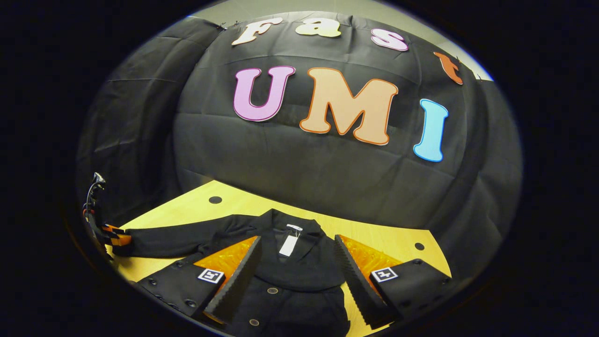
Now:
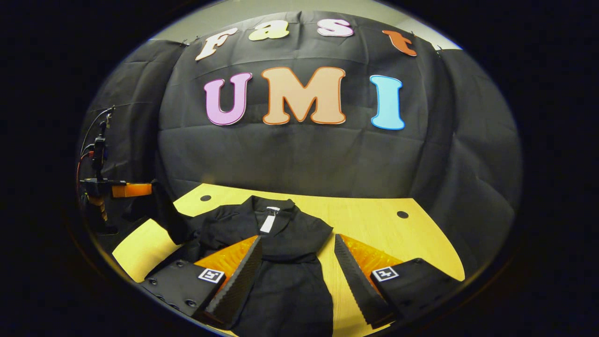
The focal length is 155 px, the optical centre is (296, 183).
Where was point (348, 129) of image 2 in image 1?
[388, 152]
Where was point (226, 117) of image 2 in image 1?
[255, 112]
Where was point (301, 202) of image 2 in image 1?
[324, 223]
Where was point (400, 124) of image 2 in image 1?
[439, 156]
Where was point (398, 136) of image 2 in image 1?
[434, 168]
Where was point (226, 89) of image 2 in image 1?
[262, 81]
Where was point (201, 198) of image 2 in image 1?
[210, 199]
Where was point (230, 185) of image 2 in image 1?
[244, 188]
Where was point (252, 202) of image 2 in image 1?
[272, 217]
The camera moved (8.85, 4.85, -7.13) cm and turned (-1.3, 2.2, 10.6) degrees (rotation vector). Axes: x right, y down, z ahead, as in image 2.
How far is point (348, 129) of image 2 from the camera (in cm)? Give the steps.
Match in image 1: (388, 152)
Lens distortion: too large to triangulate
Estimated depth ≈ 60.4 cm
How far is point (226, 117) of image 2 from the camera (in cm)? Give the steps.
Match in image 1: (255, 112)
Lens distortion: too large to triangulate
Estimated depth ≈ 63.8 cm
